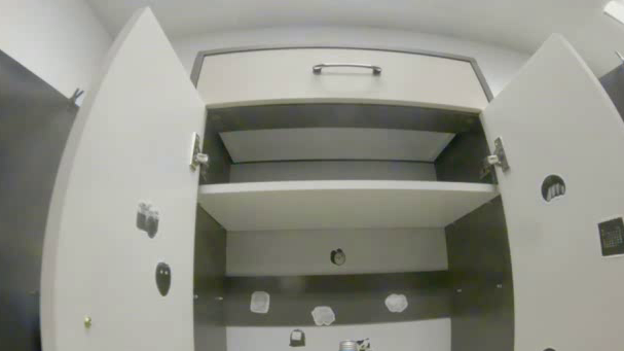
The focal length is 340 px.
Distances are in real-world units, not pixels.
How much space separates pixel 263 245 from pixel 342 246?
164mm

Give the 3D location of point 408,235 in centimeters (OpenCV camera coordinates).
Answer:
(20.9, 13.9, 67.4)

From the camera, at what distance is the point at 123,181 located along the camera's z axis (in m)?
0.246

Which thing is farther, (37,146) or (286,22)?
(286,22)

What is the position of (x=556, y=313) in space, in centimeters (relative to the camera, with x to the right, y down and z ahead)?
(29.7, 16.1, 27.8)

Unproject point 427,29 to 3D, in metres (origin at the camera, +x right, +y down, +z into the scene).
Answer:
(0.696, -1.084, 1.791)

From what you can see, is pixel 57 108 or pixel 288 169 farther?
pixel 57 108

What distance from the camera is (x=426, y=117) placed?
55.8 centimetres

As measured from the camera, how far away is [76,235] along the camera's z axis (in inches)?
6.84

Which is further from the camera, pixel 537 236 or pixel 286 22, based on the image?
pixel 286 22

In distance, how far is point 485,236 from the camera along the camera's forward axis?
500 millimetres

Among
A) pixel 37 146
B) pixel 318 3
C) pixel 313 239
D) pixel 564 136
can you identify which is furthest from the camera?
pixel 318 3

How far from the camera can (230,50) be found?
57.4 cm

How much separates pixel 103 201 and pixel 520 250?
492 millimetres

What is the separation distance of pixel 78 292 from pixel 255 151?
53.9 cm

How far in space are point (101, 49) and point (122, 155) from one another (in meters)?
1.999

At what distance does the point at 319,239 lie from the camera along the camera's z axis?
0.665 metres

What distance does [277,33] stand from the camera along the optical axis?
181.0cm

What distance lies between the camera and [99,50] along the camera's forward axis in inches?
62.74

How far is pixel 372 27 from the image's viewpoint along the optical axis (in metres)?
1.823

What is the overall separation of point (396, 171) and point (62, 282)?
2.253 ft

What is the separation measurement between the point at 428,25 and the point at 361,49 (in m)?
1.557

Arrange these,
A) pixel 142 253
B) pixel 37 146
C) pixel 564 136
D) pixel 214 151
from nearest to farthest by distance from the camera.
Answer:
1. pixel 142 253
2. pixel 564 136
3. pixel 214 151
4. pixel 37 146
